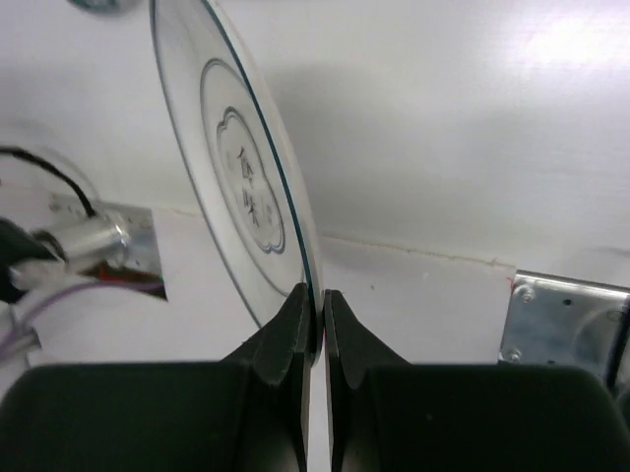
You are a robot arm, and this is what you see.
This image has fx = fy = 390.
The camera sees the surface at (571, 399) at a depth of 1.3 inches.
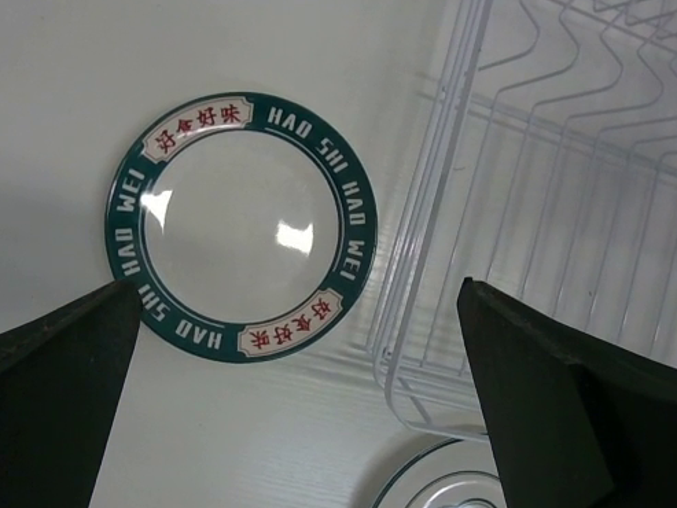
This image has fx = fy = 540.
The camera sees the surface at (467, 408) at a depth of 16.3 inches.
